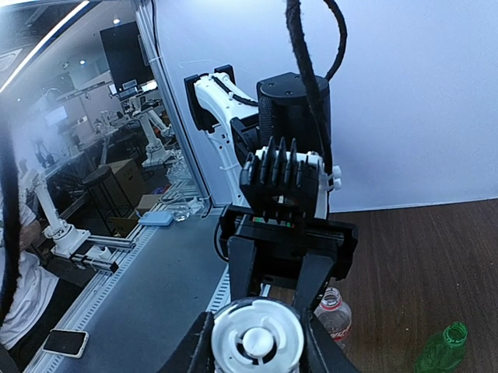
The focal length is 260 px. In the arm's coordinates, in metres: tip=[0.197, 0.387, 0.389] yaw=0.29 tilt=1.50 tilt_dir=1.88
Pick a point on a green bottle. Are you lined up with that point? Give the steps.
Green bottle: pixel (443, 350)
Spot straight below the gripper: (256, 326)
Offset right in the picture ~ 0.186 m
Offset up in the picture ~ 0.046 m, ignoring height (the point only appears below the landing spot because of the viewpoint)
Picture right, in the arm's axes = (cos(yaw), sin(yaw)) = (cos(0.29), sin(0.29)) = (0.958, 0.286)
Picture up, in the arm's axes = (-sin(yaw), cos(yaw)) = (-0.286, 0.958)
Move = offset right * picture right + offset up * picture up = 0.186 * (0.958, 0.286) + 0.046 * (-0.286, 0.958) = (0.165, 0.097) m
New position = tip + move = (0.197, 0.387) + (0.165, 0.097) = (0.362, 0.484) m
Length of the move = sqrt(0.165**2 + 0.097**2) = 0.191 m
Lined up (within 0.02 m)? 0.191 >= 0.02, so no
